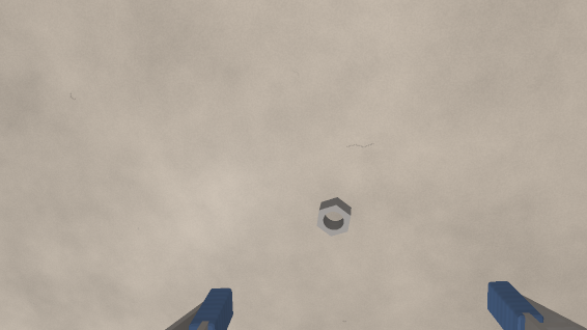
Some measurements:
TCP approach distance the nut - 6.9 cm
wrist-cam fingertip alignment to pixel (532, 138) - right by 8.4 cm and up by 4.6 cm
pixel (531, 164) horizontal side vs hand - right
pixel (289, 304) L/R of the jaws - left
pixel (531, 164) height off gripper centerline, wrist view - up by 3.4 cm
